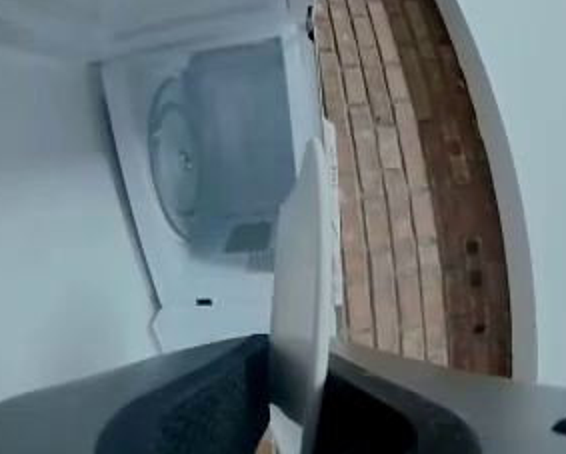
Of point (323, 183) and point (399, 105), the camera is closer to point (323, 183).
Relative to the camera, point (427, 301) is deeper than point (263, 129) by 333mm.
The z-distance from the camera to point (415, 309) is 662mm.
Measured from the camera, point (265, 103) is 310mm away.
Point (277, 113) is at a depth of 312mm.
